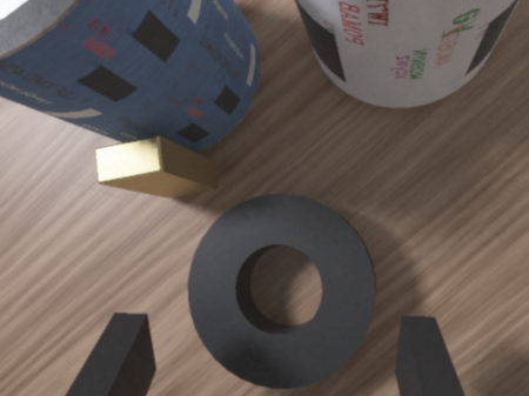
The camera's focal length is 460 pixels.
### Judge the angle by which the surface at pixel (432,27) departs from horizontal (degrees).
90

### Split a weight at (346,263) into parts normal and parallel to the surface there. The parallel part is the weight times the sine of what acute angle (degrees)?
0

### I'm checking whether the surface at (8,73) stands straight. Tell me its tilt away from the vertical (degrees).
0

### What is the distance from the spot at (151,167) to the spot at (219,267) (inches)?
2

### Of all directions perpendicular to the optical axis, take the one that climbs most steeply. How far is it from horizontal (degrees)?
16

